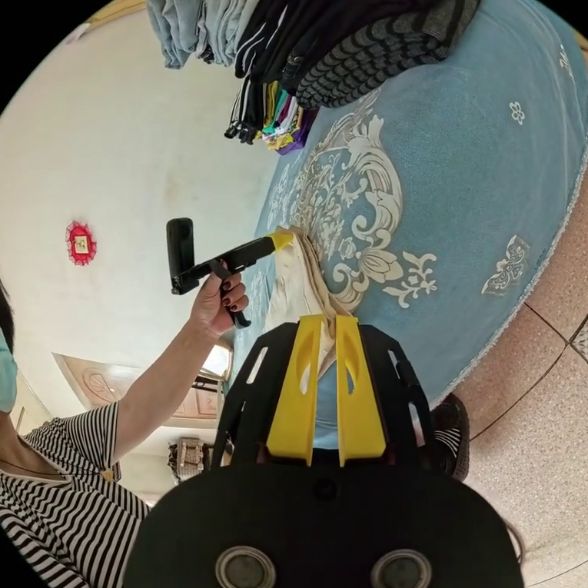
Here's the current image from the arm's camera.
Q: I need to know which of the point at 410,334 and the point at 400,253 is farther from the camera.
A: Ranking the point at 410,334 and the point at 400,253 by depth, the farther comes out as the point at 410,334.
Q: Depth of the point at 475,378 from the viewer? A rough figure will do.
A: Seen from the camera, the point at 475,378 lies at a depth of 461 millimetres.
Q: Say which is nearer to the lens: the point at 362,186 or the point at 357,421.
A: In this photo, of the point at 362,186 and the point at 357,421, the one closer to the camera is the point at 357,421.
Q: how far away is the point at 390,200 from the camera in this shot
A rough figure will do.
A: The point at 390,200 appears at a camera distance of 173 millimetres.
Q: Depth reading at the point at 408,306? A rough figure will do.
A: In this image, the depth of the point at 408,306 is roughly 199 millimetres.
